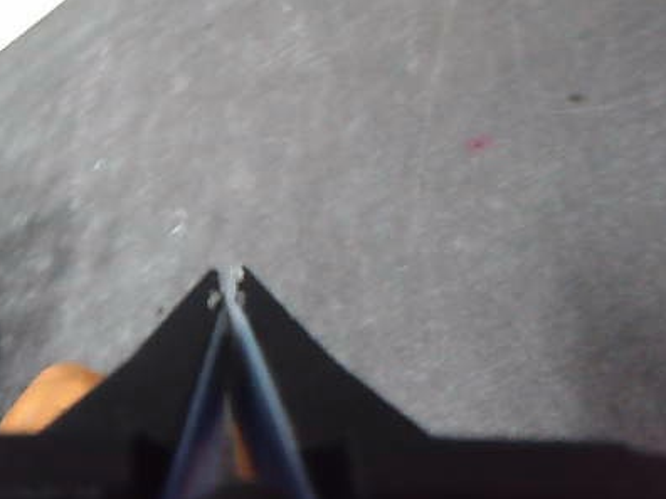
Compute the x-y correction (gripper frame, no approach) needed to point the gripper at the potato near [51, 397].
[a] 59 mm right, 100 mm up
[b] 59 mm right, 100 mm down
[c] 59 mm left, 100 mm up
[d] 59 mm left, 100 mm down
[d] 59 mm left, 100 mm down
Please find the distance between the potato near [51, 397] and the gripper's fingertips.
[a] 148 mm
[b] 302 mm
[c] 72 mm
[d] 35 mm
[a] 148 mm
